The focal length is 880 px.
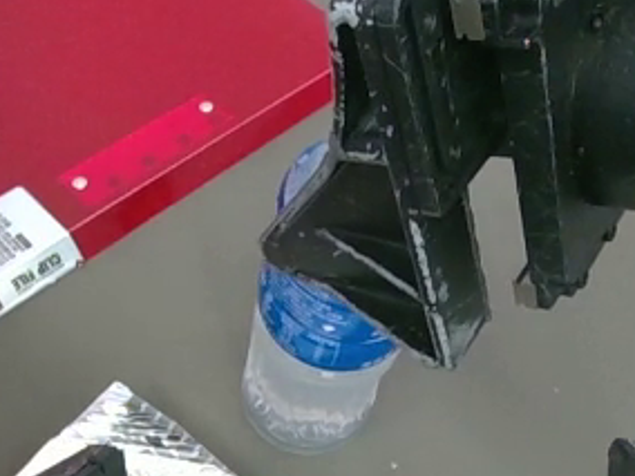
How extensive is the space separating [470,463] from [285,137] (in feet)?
0.727

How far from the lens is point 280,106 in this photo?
0.519 metres

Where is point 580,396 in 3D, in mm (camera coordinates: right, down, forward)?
(139, 84, 451)

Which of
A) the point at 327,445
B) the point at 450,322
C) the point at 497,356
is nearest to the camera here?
the point at 450,322

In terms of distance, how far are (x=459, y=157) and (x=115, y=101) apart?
0.352 metres

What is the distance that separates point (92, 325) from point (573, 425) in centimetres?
25.1

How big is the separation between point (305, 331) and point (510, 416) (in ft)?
0.556

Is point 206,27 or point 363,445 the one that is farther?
point 206,27

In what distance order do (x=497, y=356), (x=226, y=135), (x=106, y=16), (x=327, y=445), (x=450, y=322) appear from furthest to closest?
(x=106, y=16) > (x=226, y=135) > (x=497, y=356) > (x=327, y=445) > (x=450, y=322)

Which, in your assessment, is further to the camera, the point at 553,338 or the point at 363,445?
the point at 553,338

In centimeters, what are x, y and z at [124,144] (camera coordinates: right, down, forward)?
(-10.5, -5.0, 49.1)

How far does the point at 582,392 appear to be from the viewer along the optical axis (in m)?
0.453

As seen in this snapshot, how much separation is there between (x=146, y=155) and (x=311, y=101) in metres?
0.109

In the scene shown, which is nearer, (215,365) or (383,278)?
(383,278)

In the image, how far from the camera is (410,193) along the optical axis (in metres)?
0.193

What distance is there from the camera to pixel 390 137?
18.5 cm

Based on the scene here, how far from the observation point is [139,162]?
1.586 ft

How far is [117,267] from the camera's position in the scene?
46.2 cm

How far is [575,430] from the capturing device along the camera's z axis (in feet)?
1.440

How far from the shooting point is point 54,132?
1.617 ft

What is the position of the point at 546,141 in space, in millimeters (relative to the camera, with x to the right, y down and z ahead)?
(50, -20, 191)

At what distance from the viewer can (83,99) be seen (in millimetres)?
509

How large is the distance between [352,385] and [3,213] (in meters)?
0.215
